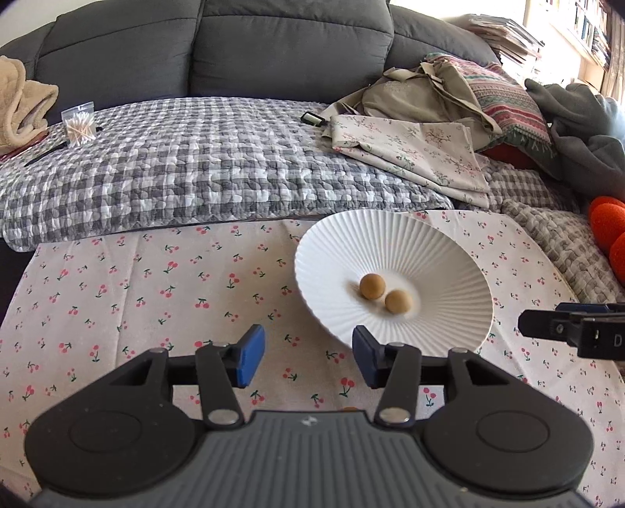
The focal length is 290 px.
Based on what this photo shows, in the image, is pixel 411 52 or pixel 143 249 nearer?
pixel 143 249

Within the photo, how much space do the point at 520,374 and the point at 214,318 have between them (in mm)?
332

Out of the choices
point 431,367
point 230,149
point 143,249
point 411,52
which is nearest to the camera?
point 431,367

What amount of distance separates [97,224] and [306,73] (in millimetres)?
659

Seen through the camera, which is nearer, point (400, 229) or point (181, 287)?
point (181, 287)

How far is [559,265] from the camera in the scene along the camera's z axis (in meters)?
0.36

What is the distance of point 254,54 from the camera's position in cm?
64.4

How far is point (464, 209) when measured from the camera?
1.497 ft

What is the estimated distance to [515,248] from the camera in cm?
39.4

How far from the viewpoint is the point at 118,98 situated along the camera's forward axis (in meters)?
0.60

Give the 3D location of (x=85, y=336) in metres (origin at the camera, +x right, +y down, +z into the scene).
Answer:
(-0.223, 0.073, 0.221)

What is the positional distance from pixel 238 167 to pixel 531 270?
467 mm

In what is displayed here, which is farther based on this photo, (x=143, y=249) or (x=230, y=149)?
(x=230, y=149)

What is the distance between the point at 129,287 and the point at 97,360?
0.09 m

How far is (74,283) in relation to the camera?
26.2 centimetres

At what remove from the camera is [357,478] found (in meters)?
0.04

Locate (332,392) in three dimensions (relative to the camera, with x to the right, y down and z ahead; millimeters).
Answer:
(20, 108, 226)

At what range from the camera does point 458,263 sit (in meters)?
0.32

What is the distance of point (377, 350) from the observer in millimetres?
106

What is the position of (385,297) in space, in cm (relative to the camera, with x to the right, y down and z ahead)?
(8.1, 3.7, 30.0)

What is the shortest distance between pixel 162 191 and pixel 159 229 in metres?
0.05

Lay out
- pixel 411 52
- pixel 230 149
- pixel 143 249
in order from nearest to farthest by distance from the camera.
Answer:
pixel 143 249, pixel 230 149, pixel 411 52

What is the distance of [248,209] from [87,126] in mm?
405
